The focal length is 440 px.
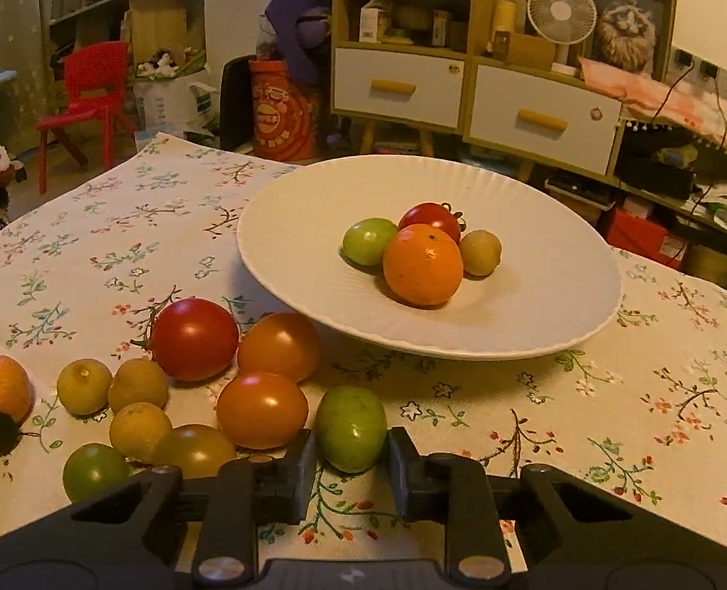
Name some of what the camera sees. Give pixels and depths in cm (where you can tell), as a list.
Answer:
- white plate [294,213]: 25.4 cm
- red chair [88,96]: 130.1 cm
- red tomato [430,219]
- green fruit [367,239]: 23.8 cm
- orange bag [283,113]: 128.3 cm
- small tan fruit [481,252]: 24.4 cm

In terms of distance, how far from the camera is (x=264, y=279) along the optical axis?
177 millimetres

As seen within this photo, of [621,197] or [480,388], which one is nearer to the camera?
[480,388]

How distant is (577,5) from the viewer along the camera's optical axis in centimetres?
83.1

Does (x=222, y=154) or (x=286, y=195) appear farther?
(x=222, y=154)

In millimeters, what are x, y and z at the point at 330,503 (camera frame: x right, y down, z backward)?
(-11, 72, -140)

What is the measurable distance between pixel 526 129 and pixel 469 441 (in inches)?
38.80

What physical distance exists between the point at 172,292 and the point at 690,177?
3.523 feet

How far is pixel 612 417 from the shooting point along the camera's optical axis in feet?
0.573

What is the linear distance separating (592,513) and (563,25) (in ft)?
3.888

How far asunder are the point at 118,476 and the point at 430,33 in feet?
4.143

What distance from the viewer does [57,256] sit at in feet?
0.891

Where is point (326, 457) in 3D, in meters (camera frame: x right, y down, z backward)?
(-0.012, 0.055, -0.143)

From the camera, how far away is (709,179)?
2.663 feet

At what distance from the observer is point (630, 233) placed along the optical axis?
3.115ft

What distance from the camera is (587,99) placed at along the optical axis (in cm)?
84.9

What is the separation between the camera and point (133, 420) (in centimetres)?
14.3

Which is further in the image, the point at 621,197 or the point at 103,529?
the point at 621,197
